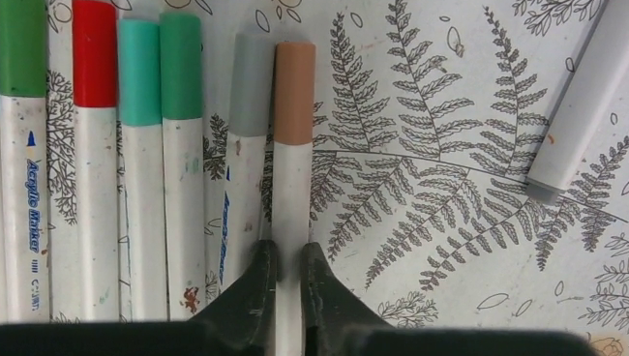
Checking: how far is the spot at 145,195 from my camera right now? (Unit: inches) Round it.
About 5 inches from the camera.

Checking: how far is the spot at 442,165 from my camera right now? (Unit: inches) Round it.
About 6 inches from the camera.

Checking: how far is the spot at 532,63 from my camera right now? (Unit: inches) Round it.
About 6 inches from the camera.

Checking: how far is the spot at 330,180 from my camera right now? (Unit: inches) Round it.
About 6 inches from the camera.

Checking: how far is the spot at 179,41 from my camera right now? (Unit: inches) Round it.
About 5 inches from the camera.

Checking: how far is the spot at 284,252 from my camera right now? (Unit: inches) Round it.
About 5 inches from the camera.

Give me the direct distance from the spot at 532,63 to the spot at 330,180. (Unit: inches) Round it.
Straight line: 3 inches.

